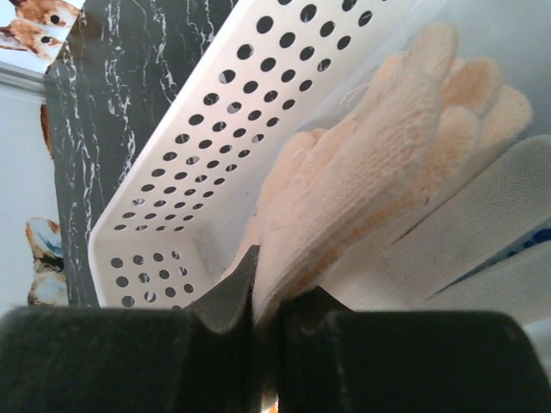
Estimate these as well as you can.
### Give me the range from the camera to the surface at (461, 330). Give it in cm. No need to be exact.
Approximately 3 centimetres

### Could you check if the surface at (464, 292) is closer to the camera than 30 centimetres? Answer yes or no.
Yes

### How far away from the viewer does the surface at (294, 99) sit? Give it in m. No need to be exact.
Approximately 0.19 metres

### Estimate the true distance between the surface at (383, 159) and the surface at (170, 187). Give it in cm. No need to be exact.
Approximately 17 centimetres

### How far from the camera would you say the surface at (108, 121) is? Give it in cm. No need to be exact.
Approximately 41 centimetres

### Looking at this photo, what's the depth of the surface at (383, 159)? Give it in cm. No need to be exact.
Approximately 8 centimetres

